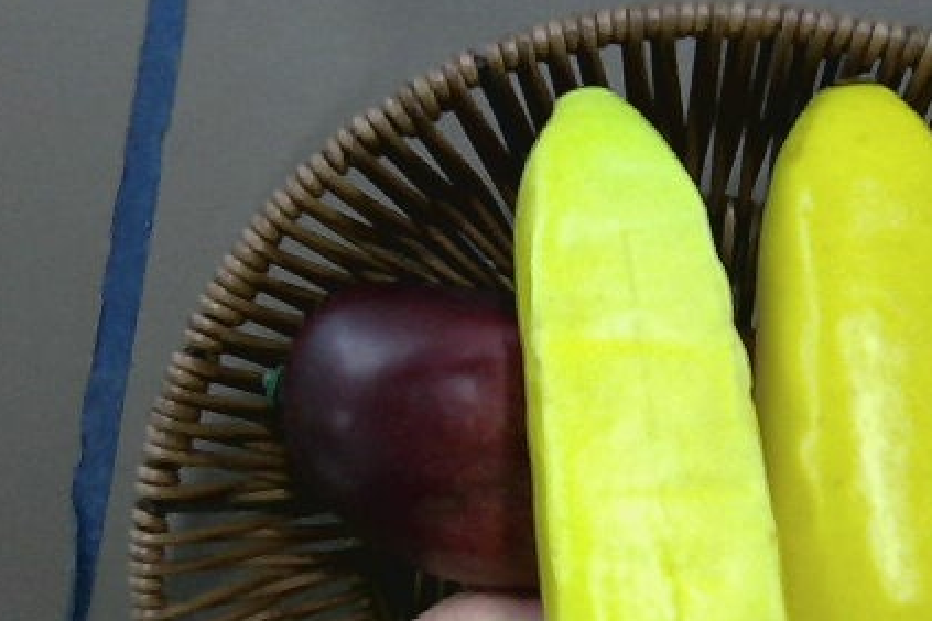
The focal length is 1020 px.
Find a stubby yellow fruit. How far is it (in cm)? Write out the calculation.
Position in the image: (659, 556)
Opposite edges: (535, 515), (765, 489)
Apparent size = √((765 - 535)² + (515 - 489)²) = 231 px
True size ≈ 3.1 cm
Distance from the camera = focal length · true size / apparent size = 1020 · 3.1 / 231 = 13.7 cm
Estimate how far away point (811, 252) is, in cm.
16.1
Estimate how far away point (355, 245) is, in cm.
21.5
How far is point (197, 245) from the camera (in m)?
0.25
